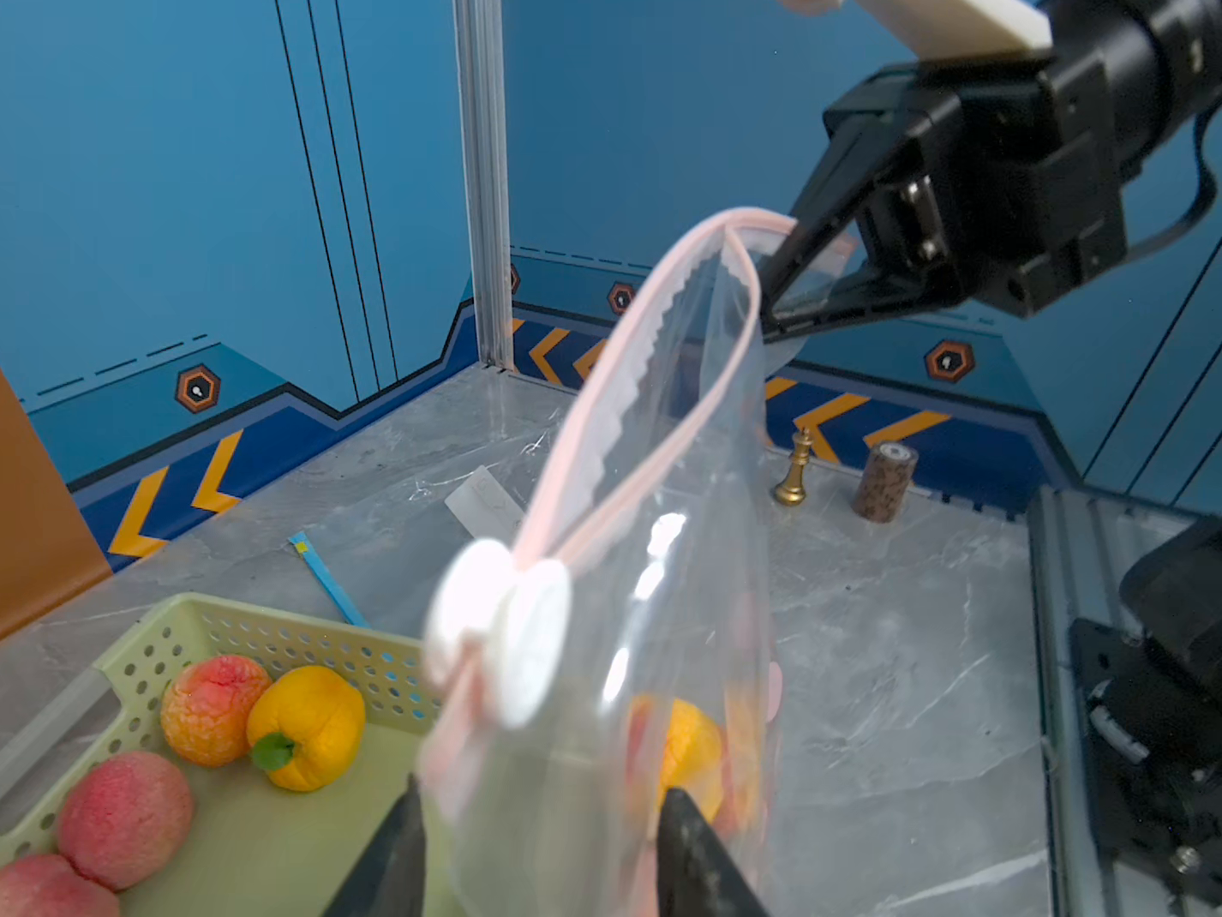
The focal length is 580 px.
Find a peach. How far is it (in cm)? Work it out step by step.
Position in the image: (127, 812)
Edge pixels: (86, 774), (166, 862)
Apparent size = √((166 − 86)² + (862 − 774)²) = 119 px
Actual size ≈ 6.2 cm
Depth = focal length × actual size ÷ apparent size = 580 × 6.2 ÷ 119 = 30.2 cm
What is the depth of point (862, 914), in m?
0.316
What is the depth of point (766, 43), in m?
0.586
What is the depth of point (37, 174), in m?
0.434
